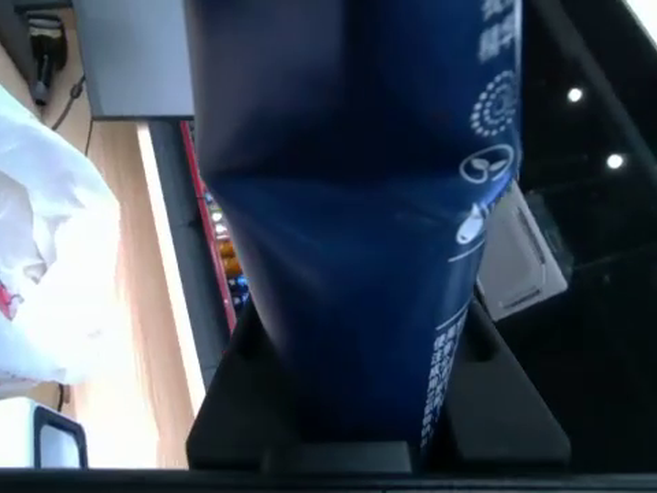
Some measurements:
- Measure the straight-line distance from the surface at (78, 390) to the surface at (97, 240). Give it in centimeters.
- It comes to 23.9 cm.
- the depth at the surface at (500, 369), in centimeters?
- Looks like 7.9 cm.
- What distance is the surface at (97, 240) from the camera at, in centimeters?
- 53.8 cm.
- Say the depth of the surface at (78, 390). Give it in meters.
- 0.622 m.
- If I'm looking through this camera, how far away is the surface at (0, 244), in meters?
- Close to 0.467 m.
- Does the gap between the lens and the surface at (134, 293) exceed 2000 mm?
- No
